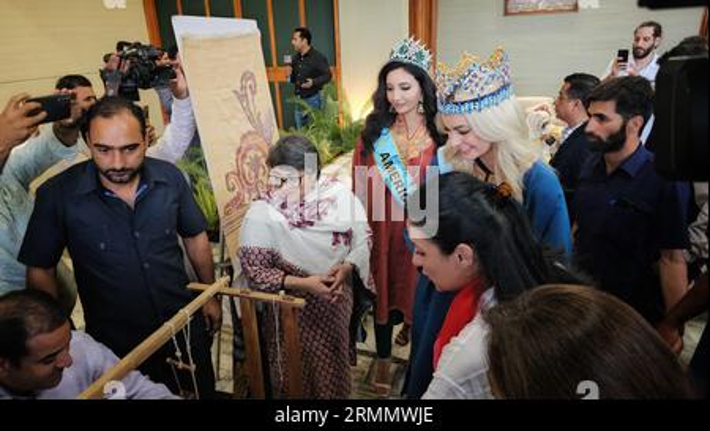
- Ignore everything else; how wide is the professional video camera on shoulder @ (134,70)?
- 0.23 m
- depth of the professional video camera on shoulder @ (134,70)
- 2.41 m
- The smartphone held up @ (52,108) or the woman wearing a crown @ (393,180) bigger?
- The woman wearing a crown
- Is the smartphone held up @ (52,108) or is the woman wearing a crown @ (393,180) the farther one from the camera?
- The woman wearing a crown
